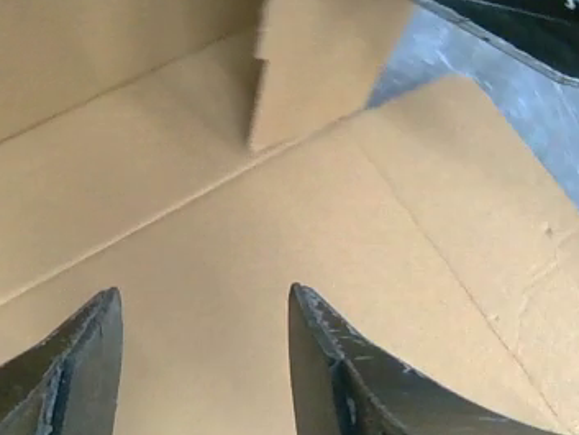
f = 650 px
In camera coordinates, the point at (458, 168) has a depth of 0.303 metres.
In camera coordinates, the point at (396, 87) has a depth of 0.310 metres.
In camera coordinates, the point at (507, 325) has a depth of 0.281 metres.
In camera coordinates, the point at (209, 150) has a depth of 0.273 metres.
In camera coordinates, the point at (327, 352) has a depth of 0.106 metres.
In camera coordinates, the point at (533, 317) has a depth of 0.286 metres.
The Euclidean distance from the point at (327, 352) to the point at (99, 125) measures 0.190 metres.
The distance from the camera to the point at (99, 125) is 0.264 metres.
